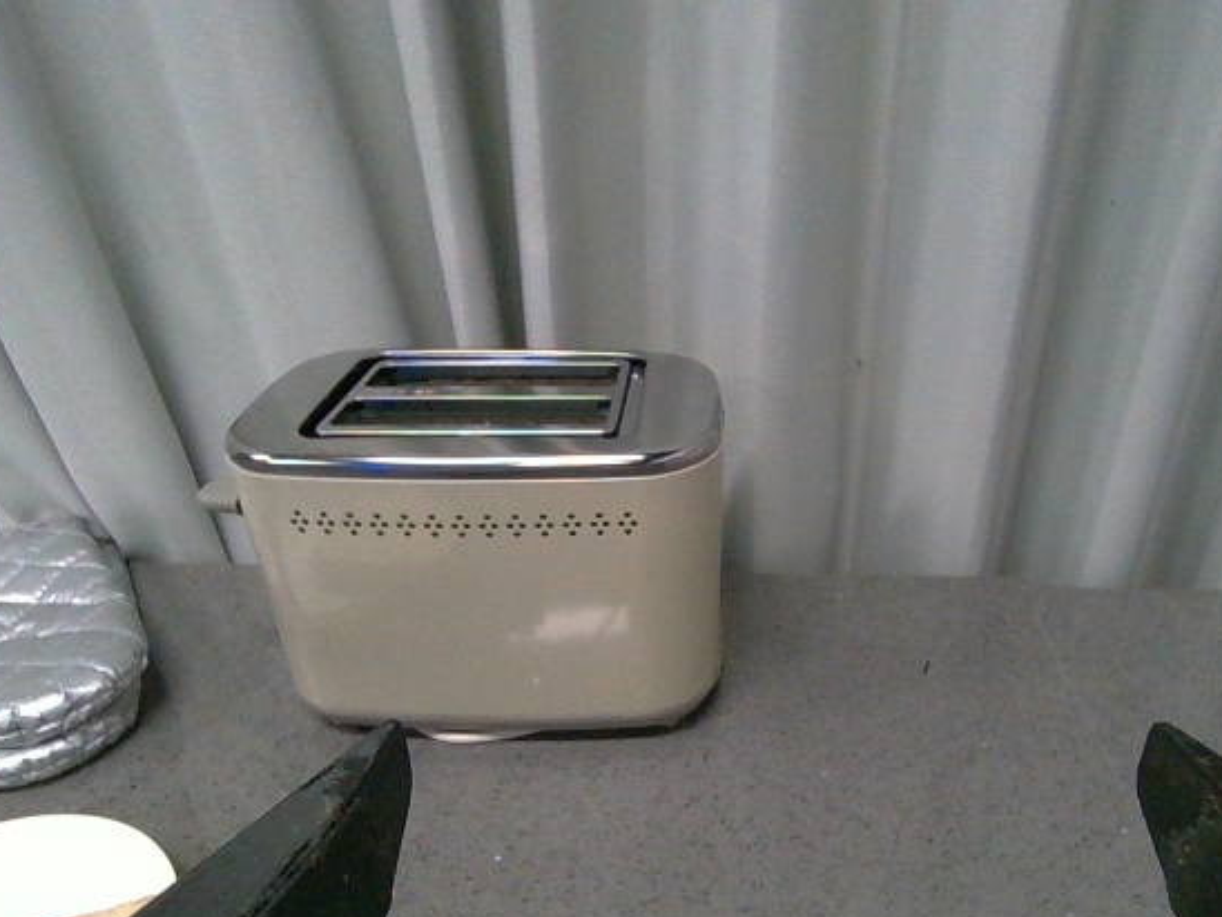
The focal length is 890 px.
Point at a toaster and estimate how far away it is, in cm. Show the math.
Position in the image: (487, 525)
Endpoints: (255, 544), (719, 544)
Size in pixels = 719 - 255 = 464 px
Actual size: about 23.8 cm
Distance from the camera = focal length * actual size / size in pixels = 890 * 23.8 / 464 = 45.7 cm
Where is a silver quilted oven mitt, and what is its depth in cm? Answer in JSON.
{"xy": [54, 625], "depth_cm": 55.0}
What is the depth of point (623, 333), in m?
0.634
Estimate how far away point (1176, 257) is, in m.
0.544
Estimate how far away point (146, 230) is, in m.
0.594
